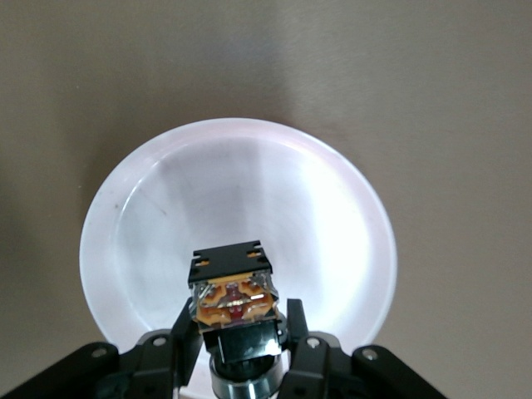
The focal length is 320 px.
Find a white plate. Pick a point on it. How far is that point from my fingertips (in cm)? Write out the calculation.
Where the fingertips would meet: at (246, 317), depth ≈ 16.4 cm
White plate: at (217, 182), depth ≈ 18.7 cm
Ahead = object depth − fingertip depth = 18.7 − 16.4 = 2.3 cm
Right of the fingertips ≈ -1.9 cm
Down from the fingertips ≈ -7.0 cm
Distance = √(ahead² + right² + down²) = √(2.3² + (-1.9)² + (-7.0)²) = 7.6 cm
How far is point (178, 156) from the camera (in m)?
0.18
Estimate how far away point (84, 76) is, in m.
0.17
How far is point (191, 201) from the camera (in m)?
0.19
